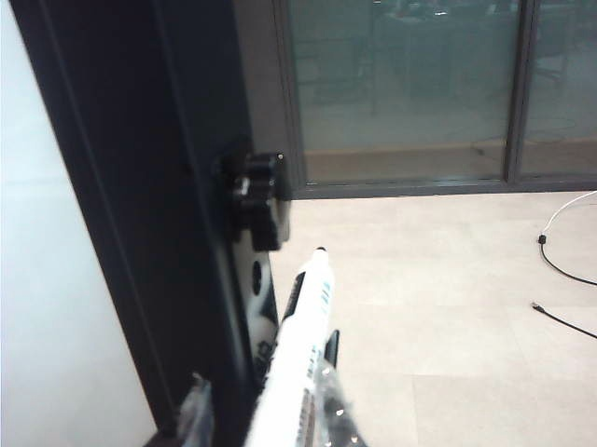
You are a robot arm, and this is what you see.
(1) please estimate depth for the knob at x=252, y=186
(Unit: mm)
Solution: Approx. 84 millimetres
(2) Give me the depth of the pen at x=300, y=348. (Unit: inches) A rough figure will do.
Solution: Approx. 4 inches
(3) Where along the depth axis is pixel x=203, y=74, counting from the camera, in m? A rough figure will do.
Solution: Approx. 0.07 metres
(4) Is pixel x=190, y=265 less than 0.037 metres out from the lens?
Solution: No
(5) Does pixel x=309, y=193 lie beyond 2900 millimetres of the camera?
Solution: No
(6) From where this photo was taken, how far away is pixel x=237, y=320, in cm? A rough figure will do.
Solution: Approx. 9 centimetres
